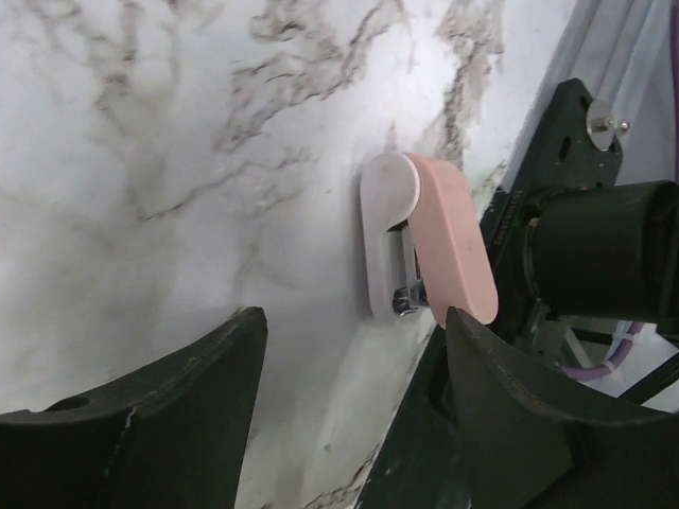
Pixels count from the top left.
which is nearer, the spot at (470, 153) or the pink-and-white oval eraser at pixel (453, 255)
pink-and-white oval eraser at pixel (453, 255)
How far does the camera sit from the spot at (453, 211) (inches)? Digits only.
6.1
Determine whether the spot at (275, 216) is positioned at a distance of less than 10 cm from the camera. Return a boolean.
false
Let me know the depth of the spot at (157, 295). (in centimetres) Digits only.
14.0
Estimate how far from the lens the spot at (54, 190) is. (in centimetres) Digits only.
12.7
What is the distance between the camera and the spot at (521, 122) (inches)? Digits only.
9.2
